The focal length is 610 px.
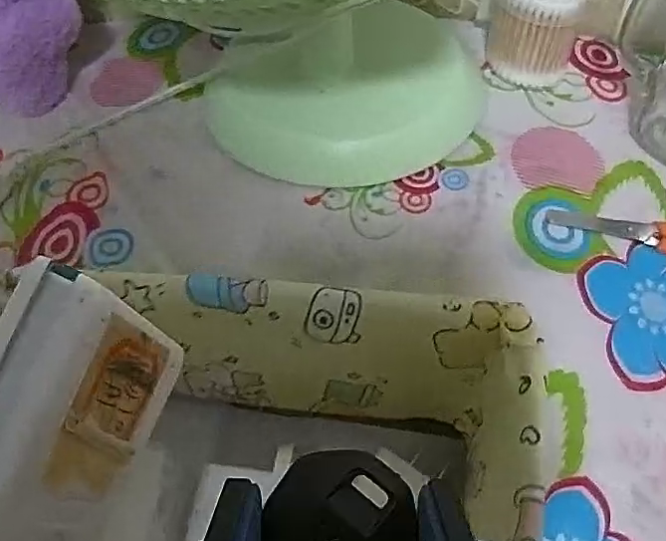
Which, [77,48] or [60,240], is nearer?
[60,240]

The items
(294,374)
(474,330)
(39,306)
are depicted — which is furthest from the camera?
(294,374)

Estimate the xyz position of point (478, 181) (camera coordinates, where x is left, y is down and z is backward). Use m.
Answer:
(-0.080, -0.050, -0.334)

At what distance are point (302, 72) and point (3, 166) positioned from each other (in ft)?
0.69

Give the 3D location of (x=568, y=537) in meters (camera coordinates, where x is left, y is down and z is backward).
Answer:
(-0.102, 0.112, -0.231)

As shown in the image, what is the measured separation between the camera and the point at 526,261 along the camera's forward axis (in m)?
0.30

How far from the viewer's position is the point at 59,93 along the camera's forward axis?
393mm

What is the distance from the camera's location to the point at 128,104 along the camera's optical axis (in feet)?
1.28

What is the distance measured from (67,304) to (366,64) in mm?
292

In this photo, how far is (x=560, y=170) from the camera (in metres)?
0.34

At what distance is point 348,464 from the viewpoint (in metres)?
0.12

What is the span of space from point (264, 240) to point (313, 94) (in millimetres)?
93

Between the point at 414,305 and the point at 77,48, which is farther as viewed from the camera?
the point at 77,48

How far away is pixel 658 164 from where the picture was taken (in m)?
0.34

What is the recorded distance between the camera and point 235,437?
10.08 inches

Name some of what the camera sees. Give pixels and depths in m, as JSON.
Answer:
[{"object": "light car key", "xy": [336, 535], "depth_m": 0.112}, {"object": "fabric bin", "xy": [342, 319], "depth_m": 0.188}]

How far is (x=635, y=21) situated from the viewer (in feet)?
1.02

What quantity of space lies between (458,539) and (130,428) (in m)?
0.07
